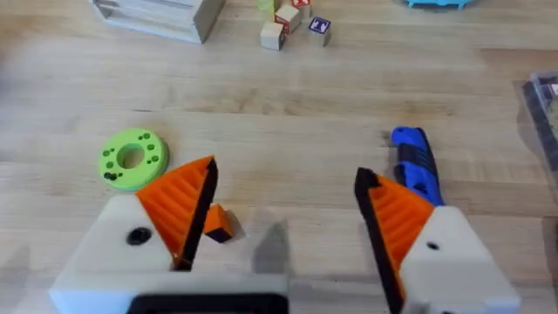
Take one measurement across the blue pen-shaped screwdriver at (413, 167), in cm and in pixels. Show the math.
Real size ≈ 5.0 cm
Edges: (394, 171), (434, 163)
Apparent size = √((434 − 394)² + (171 − 163)²) = 41 px
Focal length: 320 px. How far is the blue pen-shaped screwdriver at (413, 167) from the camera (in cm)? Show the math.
Distance from the camera = focal length × real size ÷ apparent size = 320 × 5.0 ÷ 41 = 39.0 cm
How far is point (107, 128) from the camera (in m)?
0.47
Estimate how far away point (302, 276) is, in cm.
38.7
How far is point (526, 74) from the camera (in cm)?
49.5
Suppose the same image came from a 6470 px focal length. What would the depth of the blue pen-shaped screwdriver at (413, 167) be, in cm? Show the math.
Distance from the camera = focal length × real size ÷ apparent size = 6470 × 5.0 ÷ 41 = 789.0 cm
